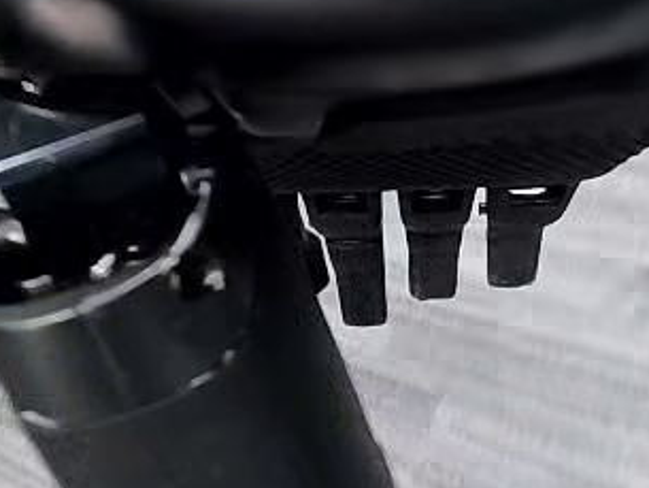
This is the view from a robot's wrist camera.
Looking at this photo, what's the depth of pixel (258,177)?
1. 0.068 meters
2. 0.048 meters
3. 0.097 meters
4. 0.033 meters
1

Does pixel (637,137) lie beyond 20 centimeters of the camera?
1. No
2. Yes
1

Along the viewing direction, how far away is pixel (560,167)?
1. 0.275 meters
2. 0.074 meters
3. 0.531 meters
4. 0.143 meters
2

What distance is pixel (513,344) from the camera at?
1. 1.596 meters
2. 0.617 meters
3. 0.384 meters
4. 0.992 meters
2

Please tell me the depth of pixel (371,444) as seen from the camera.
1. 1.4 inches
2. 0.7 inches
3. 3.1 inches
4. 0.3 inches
3

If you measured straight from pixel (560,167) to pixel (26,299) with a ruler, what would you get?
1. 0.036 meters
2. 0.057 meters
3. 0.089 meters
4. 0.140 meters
2

